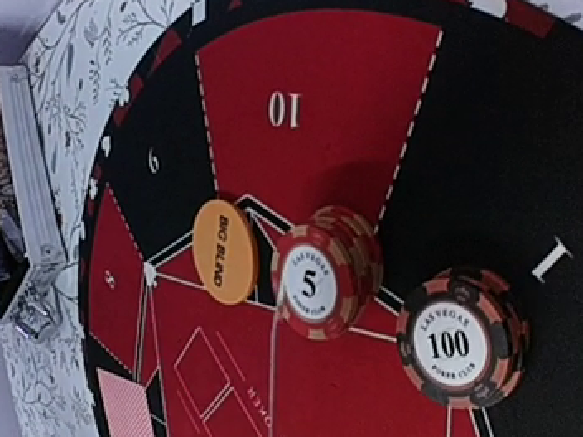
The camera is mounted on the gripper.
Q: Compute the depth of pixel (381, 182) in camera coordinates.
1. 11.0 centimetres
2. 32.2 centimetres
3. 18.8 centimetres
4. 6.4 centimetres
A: 3. 18.8 centimetres
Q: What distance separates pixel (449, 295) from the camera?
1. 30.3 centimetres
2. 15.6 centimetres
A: 2. 15.6 centimetres
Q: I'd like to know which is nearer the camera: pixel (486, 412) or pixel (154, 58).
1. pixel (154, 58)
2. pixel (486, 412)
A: 2. pixel (486, 412)
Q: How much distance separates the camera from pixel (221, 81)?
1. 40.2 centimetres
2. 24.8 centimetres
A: 2. 24.8 centimetres
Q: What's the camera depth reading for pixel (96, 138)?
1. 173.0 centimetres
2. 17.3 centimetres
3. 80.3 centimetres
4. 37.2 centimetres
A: 4. 37.2 centimetres
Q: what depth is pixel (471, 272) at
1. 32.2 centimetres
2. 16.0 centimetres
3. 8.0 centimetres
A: 2. 16.0 centimetres
